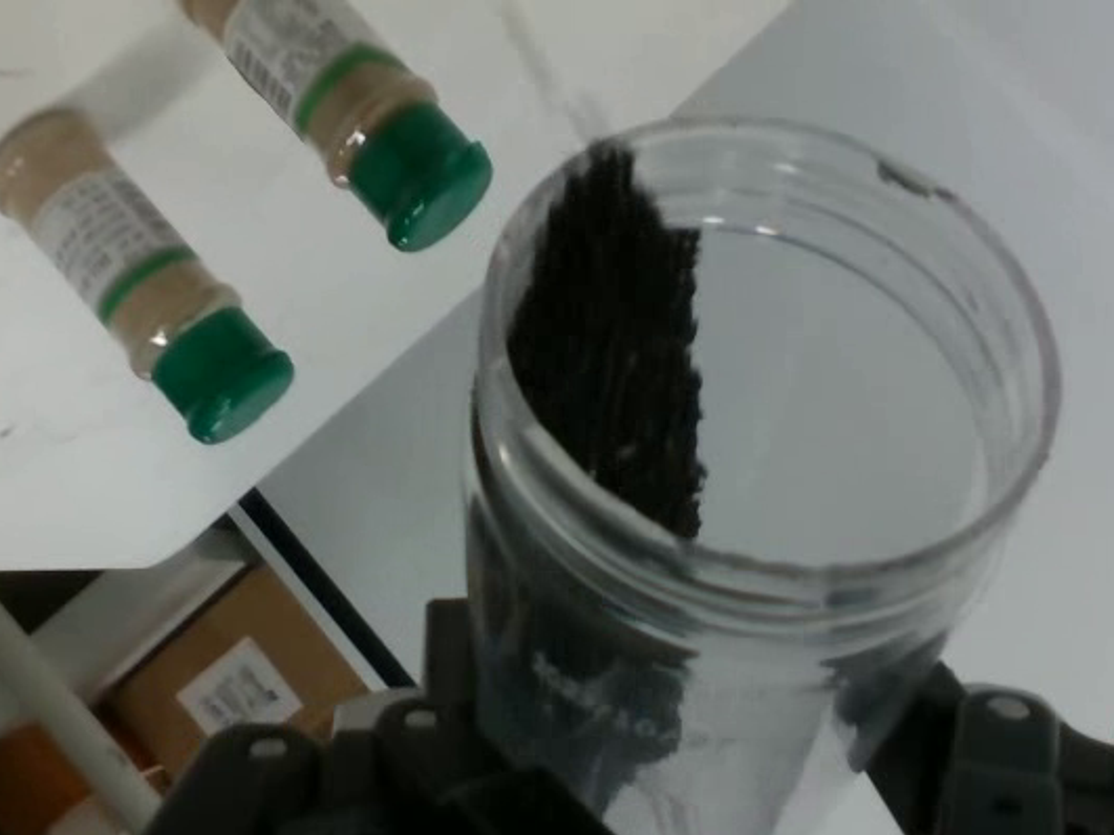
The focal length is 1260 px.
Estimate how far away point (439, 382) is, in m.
0.999
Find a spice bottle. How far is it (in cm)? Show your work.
Pixel: (181, 326)
Edge pixels: (12, 130), (257, 415)
Span in pixels = √((257 − 12)² + (415 − 130)²) = 376 px
Actual span ≈ 10.5 cm
Depth = focal length × actual span ÷ span in pixels = 1260 × 10.5 ÷ 376 = 35.2 cm
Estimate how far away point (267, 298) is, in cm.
57.9
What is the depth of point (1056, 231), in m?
0.789
